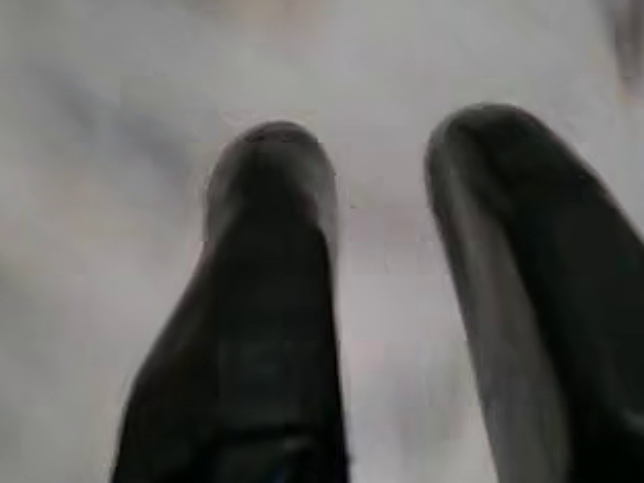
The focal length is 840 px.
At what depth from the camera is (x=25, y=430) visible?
0.793 m

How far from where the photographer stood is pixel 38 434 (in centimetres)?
79.3

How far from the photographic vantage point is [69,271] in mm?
825

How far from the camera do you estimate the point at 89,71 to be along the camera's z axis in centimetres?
92.9

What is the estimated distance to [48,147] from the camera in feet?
2.887

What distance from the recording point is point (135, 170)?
87.1 cm

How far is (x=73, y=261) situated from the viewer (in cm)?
82.9
